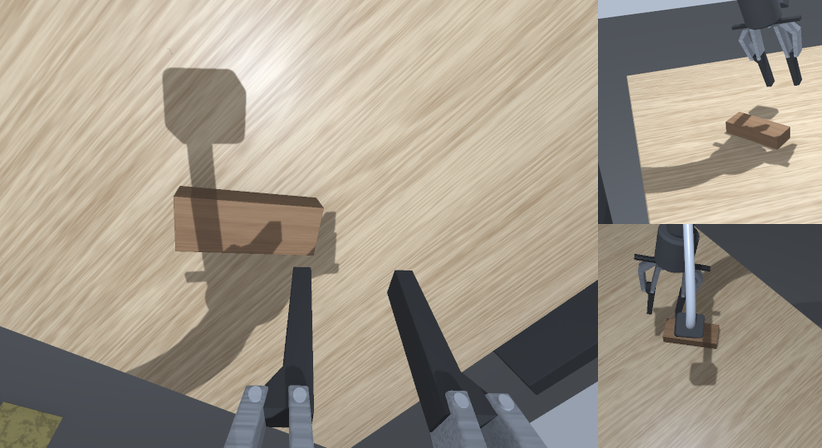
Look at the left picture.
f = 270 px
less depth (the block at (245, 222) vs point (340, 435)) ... The block at (245, 222).
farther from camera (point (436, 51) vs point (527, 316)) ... Point (527, 316).
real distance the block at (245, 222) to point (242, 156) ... 5.4 centimeters.
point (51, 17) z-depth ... 16.1 centimeters.
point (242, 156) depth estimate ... 21.9 centimeters.
